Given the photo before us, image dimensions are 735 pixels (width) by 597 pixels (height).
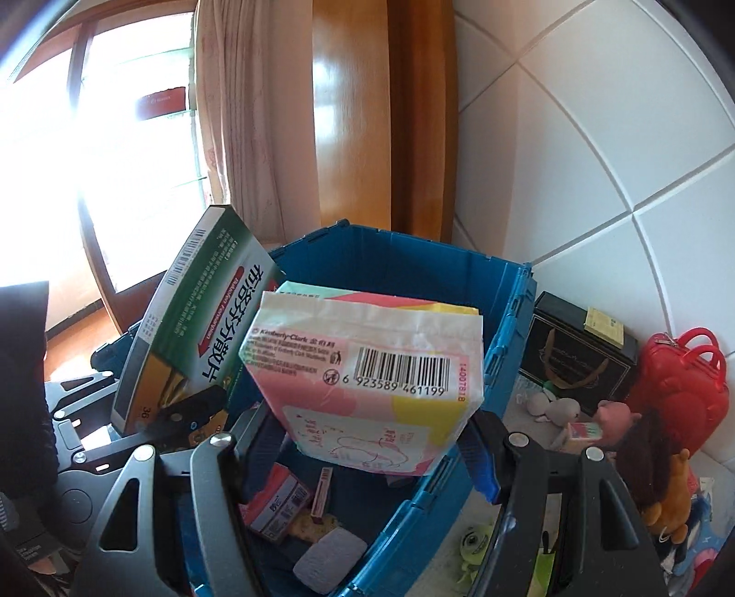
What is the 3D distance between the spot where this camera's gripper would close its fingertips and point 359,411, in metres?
0.053

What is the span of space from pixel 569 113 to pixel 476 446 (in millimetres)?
669

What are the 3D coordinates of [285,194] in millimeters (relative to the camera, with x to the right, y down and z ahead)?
(-419, -598, 1314)

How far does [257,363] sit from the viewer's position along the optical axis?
7.6 cm

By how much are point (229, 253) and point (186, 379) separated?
0.251 feet

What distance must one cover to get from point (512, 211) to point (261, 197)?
3.851ft

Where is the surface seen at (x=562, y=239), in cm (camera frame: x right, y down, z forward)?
(44.6, -16.2, 51.8)

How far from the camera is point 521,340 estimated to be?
282mm

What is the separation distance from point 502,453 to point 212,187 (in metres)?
1.320

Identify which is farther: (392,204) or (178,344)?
(392,204)

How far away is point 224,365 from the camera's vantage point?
0.522ft

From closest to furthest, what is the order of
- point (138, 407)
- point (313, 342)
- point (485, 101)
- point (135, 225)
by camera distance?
1. point (313, 342)
2. point (138, 407)
3. point (485, 101)
4. point (135, 225)

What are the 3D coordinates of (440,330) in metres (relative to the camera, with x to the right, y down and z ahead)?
(0.021, 0.006, 0.079)

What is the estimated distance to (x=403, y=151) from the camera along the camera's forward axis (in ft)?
1.983

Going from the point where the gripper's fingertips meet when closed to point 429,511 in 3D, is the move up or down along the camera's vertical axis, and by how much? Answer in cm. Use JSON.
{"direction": "down", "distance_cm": 8.4}

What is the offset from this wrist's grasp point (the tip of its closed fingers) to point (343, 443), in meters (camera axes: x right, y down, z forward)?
(-0.010, 0.014, -0.030)

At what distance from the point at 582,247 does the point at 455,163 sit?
356 millimetres

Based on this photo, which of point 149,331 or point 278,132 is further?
point 278,132

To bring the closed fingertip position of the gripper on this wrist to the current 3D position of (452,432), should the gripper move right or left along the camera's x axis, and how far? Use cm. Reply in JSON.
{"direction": "right", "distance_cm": 2.6}

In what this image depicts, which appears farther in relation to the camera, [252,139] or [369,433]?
[252,139]

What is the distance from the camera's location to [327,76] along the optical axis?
583 mm

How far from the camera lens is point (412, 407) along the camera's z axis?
7.1 centimetres

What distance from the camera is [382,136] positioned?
22.68 inches

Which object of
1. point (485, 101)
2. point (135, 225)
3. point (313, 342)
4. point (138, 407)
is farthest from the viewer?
point (135, 225)

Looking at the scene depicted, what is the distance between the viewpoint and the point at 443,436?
82mm

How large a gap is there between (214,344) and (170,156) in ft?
4.941

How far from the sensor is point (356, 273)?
2.112ft
